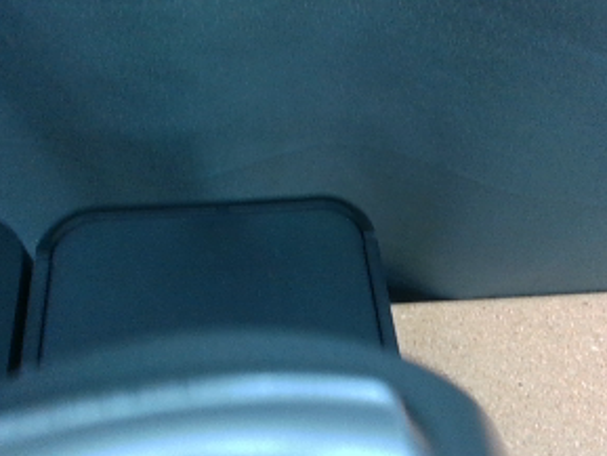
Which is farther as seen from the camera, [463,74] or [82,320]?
[463,74]

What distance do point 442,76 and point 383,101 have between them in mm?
38

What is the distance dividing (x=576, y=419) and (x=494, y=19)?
36.3cm

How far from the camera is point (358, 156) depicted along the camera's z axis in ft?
1.328

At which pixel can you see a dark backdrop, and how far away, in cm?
(301, 72), 32.6 cm

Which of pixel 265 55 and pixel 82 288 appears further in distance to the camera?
pixel 265 55

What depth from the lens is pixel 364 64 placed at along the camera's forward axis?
324 millimetres

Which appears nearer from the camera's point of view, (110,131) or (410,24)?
(410,24)

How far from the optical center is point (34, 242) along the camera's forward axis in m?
0.448

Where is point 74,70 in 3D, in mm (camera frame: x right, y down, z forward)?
(-108, -75, 307)

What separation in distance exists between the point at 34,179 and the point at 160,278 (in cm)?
21.3

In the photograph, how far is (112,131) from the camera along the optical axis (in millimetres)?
345

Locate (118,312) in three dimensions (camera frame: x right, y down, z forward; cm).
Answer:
(-6.1, 2.8, 21.3)

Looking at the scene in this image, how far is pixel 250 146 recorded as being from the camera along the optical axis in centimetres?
37.4

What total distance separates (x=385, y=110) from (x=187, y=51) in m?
0.118

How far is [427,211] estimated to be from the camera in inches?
17.75

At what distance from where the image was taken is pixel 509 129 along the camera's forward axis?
0.351m

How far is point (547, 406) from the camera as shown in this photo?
0.524m

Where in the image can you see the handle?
(217, 412)
